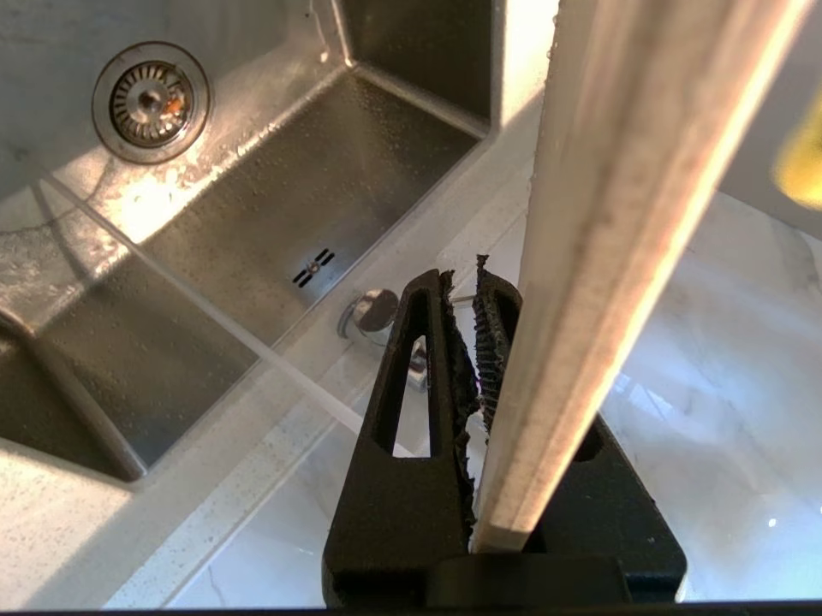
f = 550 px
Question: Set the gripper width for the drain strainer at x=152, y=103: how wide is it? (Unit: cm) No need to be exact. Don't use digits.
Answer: Eleven centimetres

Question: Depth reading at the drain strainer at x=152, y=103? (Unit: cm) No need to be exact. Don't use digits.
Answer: Fifty-one centimetres

